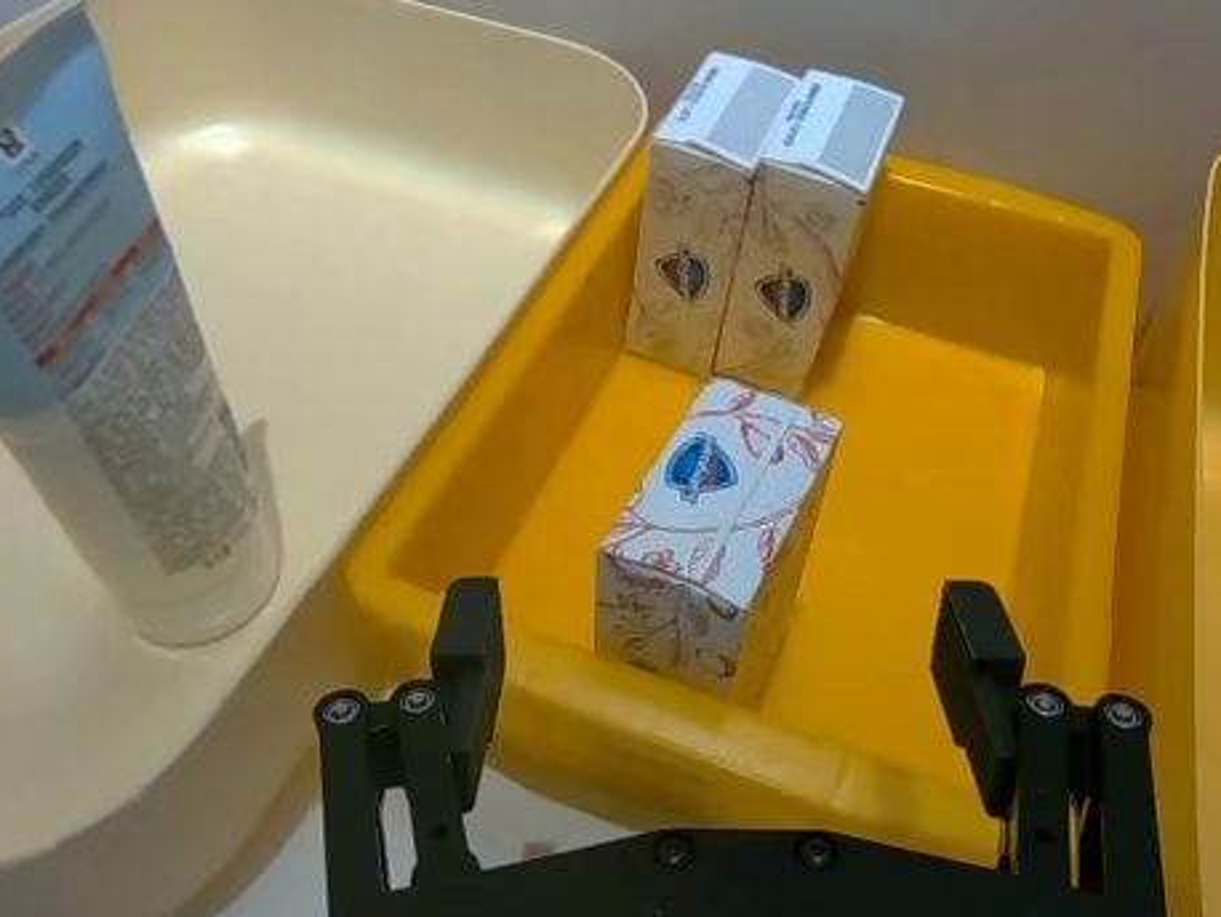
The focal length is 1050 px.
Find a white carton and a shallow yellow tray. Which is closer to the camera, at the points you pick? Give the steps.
White carton: pixel (822, 158), depth ≈ 32.6 cm
Shallow yellow tray: pixel (969, 371), depth ≈ 41.4 cm
Comparison: 32.6 < 41.4
Answer: white carton
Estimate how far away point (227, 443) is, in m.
0.288
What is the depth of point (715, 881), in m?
0.117
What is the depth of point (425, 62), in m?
0.443
